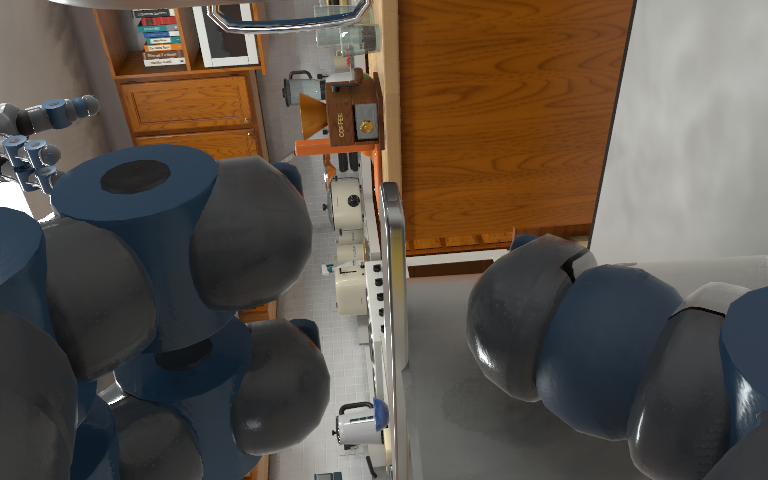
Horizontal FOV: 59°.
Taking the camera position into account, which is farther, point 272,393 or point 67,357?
point 272,393

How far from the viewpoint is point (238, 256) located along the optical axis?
86 mm

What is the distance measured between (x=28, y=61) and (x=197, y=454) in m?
3.485

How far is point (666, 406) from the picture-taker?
0.257 feet

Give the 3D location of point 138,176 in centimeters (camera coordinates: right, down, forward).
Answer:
(-3.2, -0.8, 8.8)

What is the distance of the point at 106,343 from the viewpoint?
7.9cm

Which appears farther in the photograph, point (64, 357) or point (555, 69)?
point (555, 69)

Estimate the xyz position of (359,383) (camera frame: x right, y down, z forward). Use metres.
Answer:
(-0.127, 0.742, 3.488)

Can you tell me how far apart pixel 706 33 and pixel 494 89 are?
1369 millimetres

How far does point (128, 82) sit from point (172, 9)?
458mm

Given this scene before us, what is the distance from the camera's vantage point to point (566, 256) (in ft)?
0.310

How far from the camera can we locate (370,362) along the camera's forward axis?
3553 millimetres

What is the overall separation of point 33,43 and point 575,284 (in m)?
3.598

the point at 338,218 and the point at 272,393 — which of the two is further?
the point at 338,218

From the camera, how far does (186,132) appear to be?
372.0 cm

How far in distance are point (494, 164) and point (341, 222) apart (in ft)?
7.606

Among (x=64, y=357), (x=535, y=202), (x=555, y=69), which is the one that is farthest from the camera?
(x=535, y=202)

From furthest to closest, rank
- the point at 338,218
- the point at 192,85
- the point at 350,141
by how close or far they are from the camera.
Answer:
the point at 338,218 → the point at 192,85 → the point at 350,141

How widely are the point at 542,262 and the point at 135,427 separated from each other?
6.1 cm

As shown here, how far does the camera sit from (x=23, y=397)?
6.3 cm

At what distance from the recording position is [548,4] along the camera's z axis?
1412mm

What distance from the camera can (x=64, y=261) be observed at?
76mm

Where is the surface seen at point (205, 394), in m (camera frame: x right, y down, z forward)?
(-0.026, 0.022, 0.098)
